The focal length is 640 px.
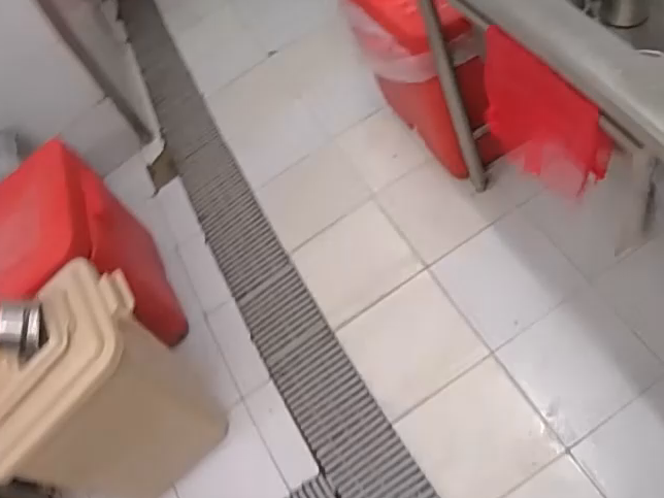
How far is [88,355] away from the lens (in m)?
1.145

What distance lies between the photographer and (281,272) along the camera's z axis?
1.752 metres

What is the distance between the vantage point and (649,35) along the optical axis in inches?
45.76

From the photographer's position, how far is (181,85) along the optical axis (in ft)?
7.664

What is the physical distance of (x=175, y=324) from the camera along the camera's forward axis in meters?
1.621

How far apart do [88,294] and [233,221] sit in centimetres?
75.2

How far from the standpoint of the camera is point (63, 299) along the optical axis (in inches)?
46.95

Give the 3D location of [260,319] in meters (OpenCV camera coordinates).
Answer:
(-0.196, 0.184, 1.695)

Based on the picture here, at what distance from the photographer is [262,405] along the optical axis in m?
1.574

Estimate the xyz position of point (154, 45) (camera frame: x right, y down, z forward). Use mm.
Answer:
(-796, -863, 2565)

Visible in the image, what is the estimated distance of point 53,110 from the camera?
72.13 inches

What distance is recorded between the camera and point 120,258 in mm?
1521

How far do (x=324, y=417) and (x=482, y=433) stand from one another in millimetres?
392

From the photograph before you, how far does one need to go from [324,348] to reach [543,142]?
0.847 meters

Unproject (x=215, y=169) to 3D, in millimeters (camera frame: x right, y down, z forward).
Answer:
(-390, -260, 2066)
